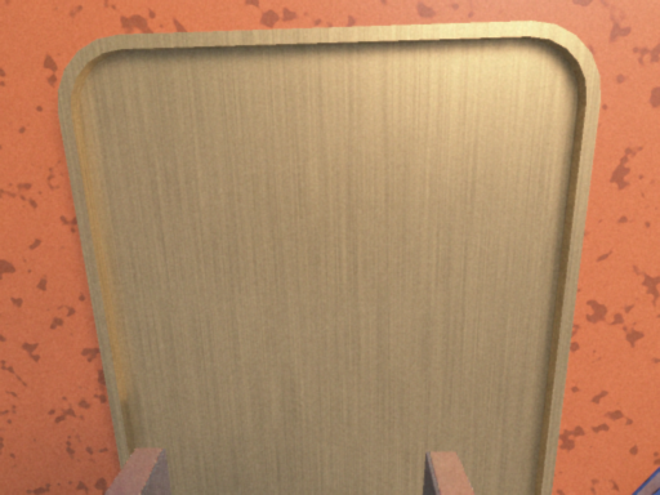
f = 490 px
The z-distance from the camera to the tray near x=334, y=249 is 0.231 m.
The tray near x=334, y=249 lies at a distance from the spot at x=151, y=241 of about 0.087 m.
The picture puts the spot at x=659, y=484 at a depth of 0.261 m.
